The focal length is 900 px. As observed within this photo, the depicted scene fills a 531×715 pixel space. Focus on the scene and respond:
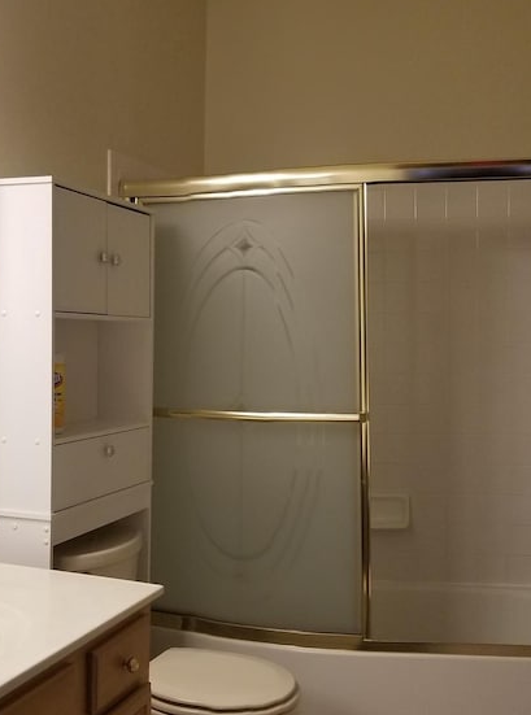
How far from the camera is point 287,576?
2812mm

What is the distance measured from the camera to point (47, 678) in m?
1.48

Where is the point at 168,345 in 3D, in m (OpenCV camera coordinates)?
(-0.32, -0.04, 2.93)

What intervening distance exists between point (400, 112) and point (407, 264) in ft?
1.91

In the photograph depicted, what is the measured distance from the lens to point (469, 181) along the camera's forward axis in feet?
8.79

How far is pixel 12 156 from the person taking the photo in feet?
7.62

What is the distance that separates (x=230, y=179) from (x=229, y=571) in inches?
48.9

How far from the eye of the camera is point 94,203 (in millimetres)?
2331

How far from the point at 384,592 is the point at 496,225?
1532 millimetres

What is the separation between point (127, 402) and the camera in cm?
265

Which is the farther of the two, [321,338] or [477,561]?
[477,561]

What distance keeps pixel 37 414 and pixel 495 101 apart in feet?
7.05

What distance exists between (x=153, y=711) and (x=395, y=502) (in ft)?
5.49

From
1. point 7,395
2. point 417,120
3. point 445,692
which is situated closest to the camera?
point 7,395

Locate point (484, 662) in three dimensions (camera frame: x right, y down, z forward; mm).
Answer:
(657, 913, 2637)

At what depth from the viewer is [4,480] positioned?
218 cm

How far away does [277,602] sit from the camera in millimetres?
2818

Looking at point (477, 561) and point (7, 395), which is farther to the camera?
point (477, 561)

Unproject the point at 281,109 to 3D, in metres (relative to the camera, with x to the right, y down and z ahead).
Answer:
(0.06, -0.98, 3.60)

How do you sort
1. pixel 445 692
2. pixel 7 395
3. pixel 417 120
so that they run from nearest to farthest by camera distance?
pixel 7 395 → pixel 445 692 → pixel 417 120

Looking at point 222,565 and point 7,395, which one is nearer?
point 7,395

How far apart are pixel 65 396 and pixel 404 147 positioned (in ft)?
5.56

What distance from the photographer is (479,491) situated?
3.58 meters
